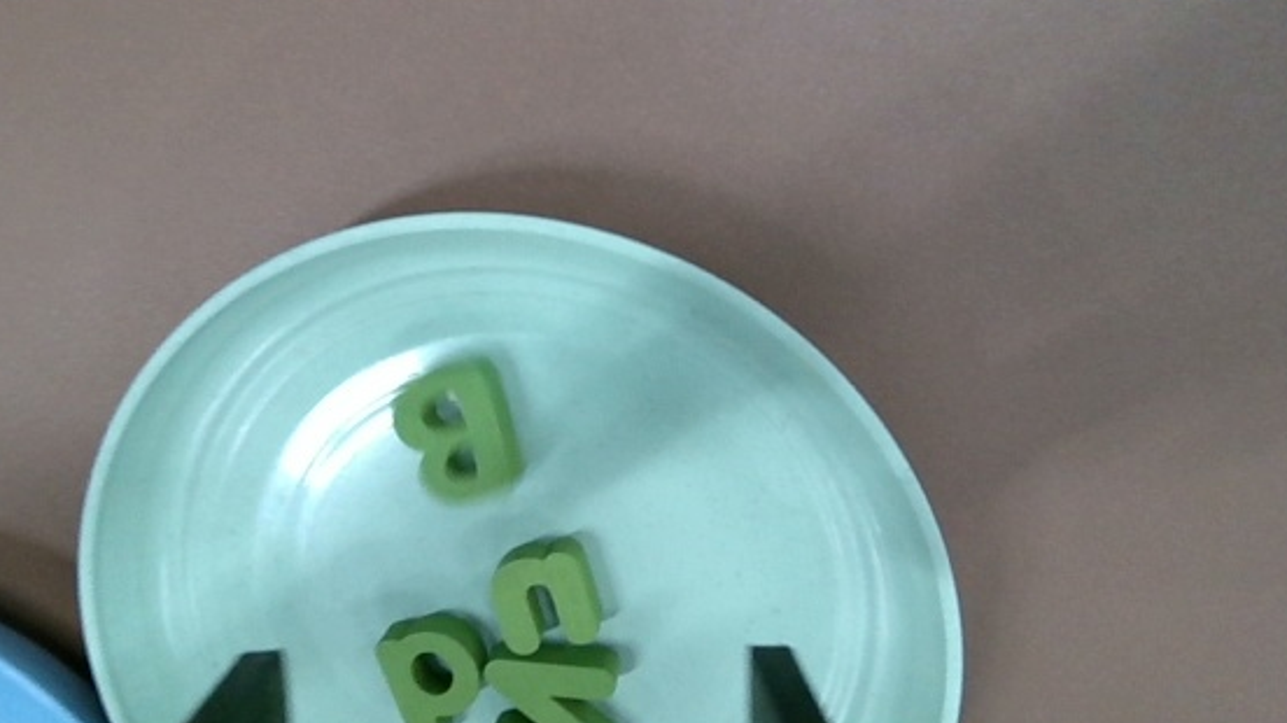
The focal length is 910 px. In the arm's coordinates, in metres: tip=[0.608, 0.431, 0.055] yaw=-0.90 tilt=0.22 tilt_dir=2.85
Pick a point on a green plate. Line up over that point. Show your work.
Green plate: pixel (744, 507)
Spot straight below the gripper: (568, 553)
Gap right in the image ≈ 0.039 m
Gap up in the image ≈ 0.012 m
Image right, in the arm's axes = (cos(yaw), sin(yaw)) = (cos(-0.90), sin(-0.90)) = (0.622, -0.783)
Image up, in the arm's axes = (-sin(yaw), cos(yaw)) = (0.783, 0.622)
Move = gap right * image right + gap up * image up = 0.039 * (0.622, -0.783) + 0.012 * (0.783, 0.622) = (0.034, -0.023) m
Target = tip + move = (0.608, 0.431) + (0.034, -0.023) = (0.642, 0.408) m
Length of the move = sqrt(0.034^2 + (-0.023)^2) = 0.041 m
Lined up already (within 0.02 m)? 0.041 >= 0.02, so no
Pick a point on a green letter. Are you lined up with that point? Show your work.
Green letter: pixel (453, 418)
Spot straight below the gripper: (568, 553)
Gap right in the image ≈ -0.027 m
Gap up in the image ≈ 0.030 m
Image right, in the arm's axes = (cos(yaw), sin(yaw)) = (cos(-0.90), sin(-0.90)) = (0.622, -0.783)
Image up, in the arm's axes = (-sin(yaw), cos(yaw)) = (0.783, 0.622)
Move = gap right * image right + gap up * image up = -0.027 * (0.622, -0.783) + 0.030 * (0.783, 0.622) = (0.007, 0.040) m
Target = tip + move = (0.608, 0.431) + (0.007, 0.040) = (0.615, 0.471) m
Length of the move = sqrt(0.007^2 + 0.040^2) = 0.041 m
Lined up (within 0.02 m)? 0.041 >= 0.02, so no
